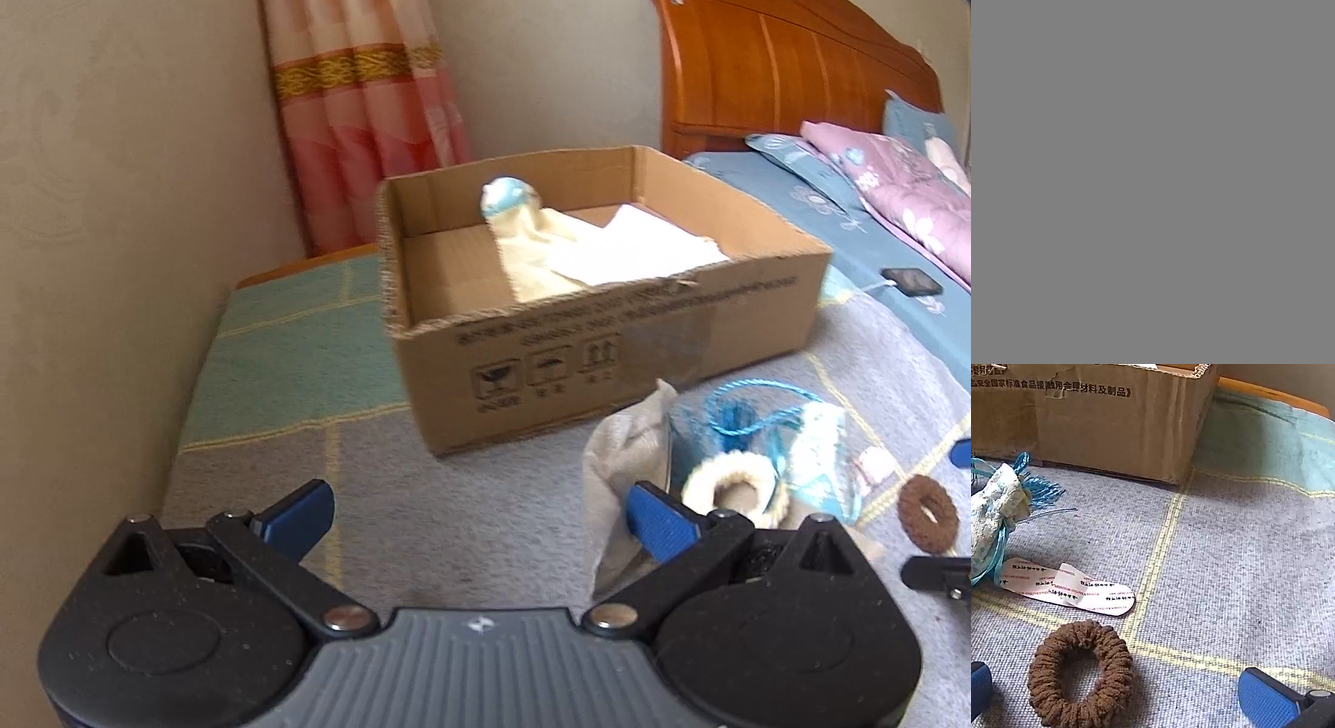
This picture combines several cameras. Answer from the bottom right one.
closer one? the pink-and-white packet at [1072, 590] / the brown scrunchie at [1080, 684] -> the brown scrunchie
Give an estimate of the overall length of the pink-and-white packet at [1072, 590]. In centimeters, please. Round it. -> 7 cm
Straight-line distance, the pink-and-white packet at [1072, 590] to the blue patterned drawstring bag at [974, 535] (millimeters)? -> 52 mm
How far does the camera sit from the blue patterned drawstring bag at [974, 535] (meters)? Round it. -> 0.16 m
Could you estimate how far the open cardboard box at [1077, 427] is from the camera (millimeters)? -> 221 mm
